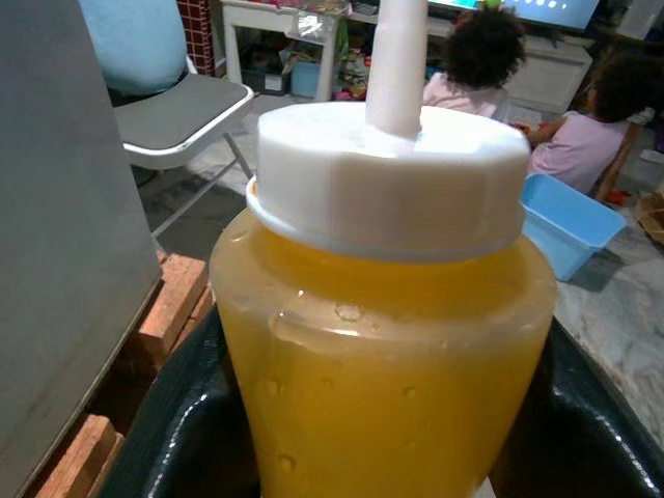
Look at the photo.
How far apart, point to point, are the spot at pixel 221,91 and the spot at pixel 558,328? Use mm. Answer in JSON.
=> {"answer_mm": 1084}
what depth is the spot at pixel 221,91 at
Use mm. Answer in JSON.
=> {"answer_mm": 1031}
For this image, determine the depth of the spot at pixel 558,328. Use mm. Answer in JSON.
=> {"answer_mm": 69}
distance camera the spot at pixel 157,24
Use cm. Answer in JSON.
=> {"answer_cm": 99.2}
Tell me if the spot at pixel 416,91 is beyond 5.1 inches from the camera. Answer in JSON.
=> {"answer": false}
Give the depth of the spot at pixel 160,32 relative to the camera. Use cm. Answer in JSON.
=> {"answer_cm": 99.9}
